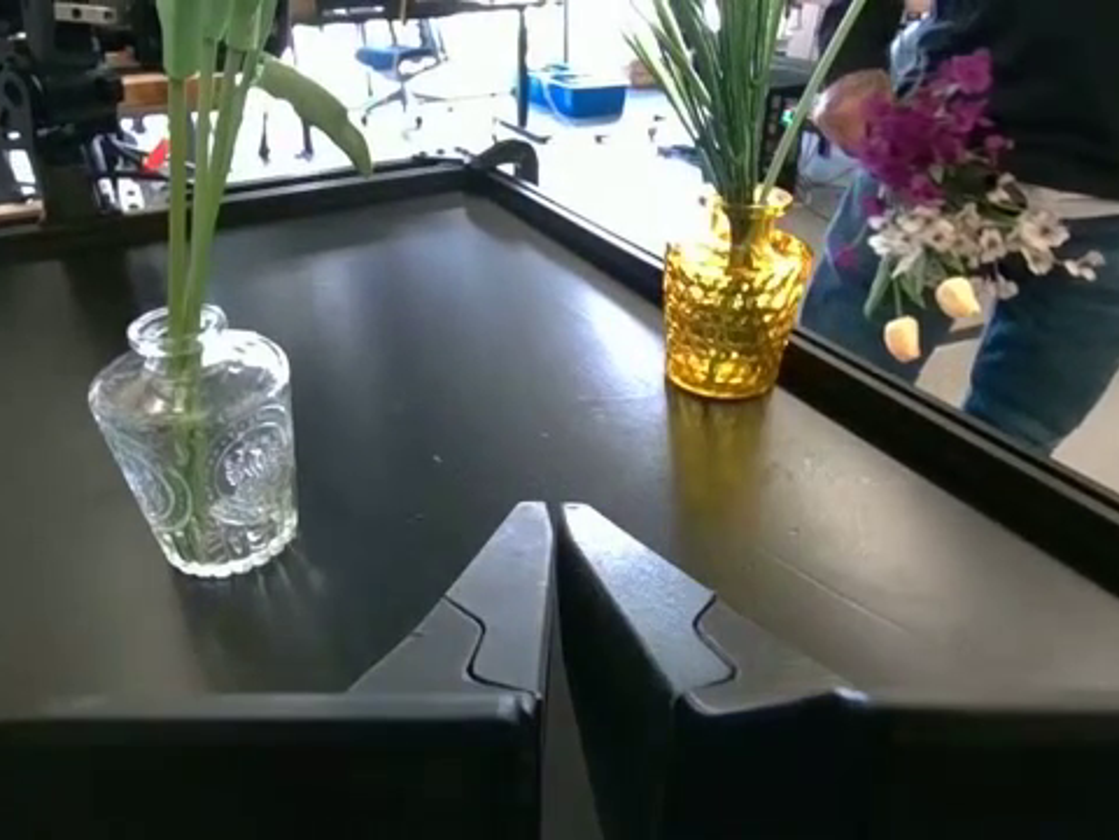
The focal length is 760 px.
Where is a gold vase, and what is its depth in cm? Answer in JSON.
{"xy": [735, 276], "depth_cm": 36.5}
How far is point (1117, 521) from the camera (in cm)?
28.9
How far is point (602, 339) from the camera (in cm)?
47.0
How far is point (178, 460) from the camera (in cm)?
26.4
